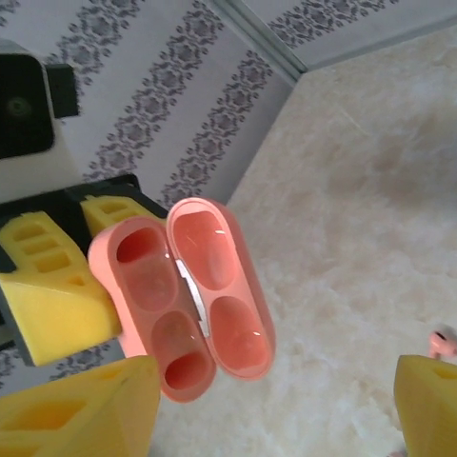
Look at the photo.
If someone looks at this photo as it is, which side, right or left, should they search for the pale salmon earbud at (447,347)?
A) left
B) right
B
If the camera image were accidentally flipped horizontally once, which side of the gripper would the pale salmon earbud at (447,347) be on, right or left?
A) right
B) left
B
